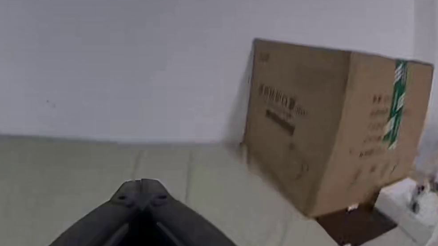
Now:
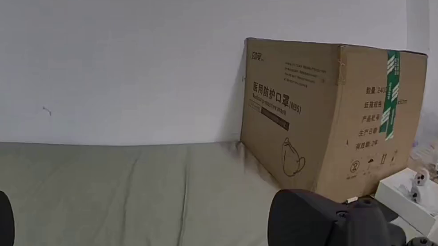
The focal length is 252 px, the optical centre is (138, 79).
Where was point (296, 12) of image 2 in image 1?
[305, 16]
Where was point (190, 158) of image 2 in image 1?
[193, 158]
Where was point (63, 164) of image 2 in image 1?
[66, 158]
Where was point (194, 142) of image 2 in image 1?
[197, 141]
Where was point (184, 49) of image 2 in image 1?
[192, 47]
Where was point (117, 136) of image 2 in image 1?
[120, 133]
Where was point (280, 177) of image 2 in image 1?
[283, 182]
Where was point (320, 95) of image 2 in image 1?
[327, 101]
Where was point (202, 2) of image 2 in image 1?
[211, 2]
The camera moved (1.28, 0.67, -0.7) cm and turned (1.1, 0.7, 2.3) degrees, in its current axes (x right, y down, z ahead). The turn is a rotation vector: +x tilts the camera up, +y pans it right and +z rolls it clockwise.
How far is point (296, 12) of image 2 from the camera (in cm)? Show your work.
Same point in image 1: (305, 16)
Lens distortion: too large to triangulate
Depth: about 107.2 cm
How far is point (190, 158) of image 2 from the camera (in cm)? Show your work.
Same point in image 1: (193, 158)
Lens distortion: small
Without the rotation = (193, 158) rotated by (-1.1, -0.7, -2.3) degrees = (193, 161)
Parallax in x = 193 - 190 = 3 px, too small to triangulate
Depth: about 98.8 cm
